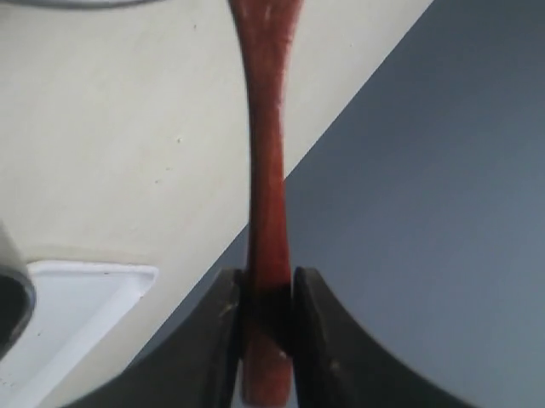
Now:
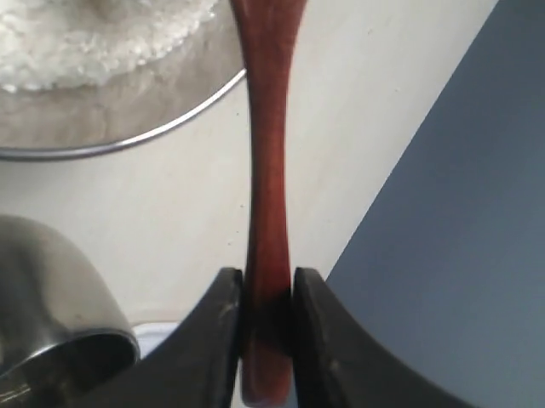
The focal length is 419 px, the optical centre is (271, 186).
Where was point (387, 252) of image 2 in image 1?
[304, 213]
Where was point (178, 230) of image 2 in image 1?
[101, 157]
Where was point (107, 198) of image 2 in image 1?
[18, 99]
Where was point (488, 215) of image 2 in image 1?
[403, 190]
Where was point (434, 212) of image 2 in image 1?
[355, 180]
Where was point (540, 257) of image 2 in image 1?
[440, 234]
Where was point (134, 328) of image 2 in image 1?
[28, 265]
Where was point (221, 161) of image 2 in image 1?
[167, 84]
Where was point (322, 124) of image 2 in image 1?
hidden
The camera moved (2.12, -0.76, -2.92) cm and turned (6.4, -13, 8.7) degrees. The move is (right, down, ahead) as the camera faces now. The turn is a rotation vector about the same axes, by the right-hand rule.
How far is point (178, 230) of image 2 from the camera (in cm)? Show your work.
Same point in image 1: (101, 157)
Lens distortion: small
Without the rotation = (101, 157) rotated by (-6.4, 13, -8.7) degrees = (205, 222)
Parallax in x = 205 − 178 = 27 px
Pixels from centre = 205 − 271 = -66 px
Depth = (focal length × move right − pixels from centre × move ahead) ÷ parallax = (419 × 2.12 − (-66) × (-2.92)) ÷ 27 = (888.28 − 192.72) ÷ 27 = 695.56 ÷ 27 = 25.8 cm
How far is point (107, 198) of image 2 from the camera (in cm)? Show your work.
Same point in image 1: (18, 99)
Lens distortion: small
Without the rotation = (18, 99) rotated by (-6.4, 13, -8.7) degrees = (130, 181)
Parallax in x = 130 − 107 = 23 px
Pixels from centre = 130 − 271 = -141 px
Depth = (focal length × move right − pixels from centre × move ahead) ÷ parallax = (419 × 2.12 − (-141) × (-2.92)) ÷ 23 = (888.28 − 411.72) ÷ 23 = 476.56 ÷ 23 = 20.7 cm
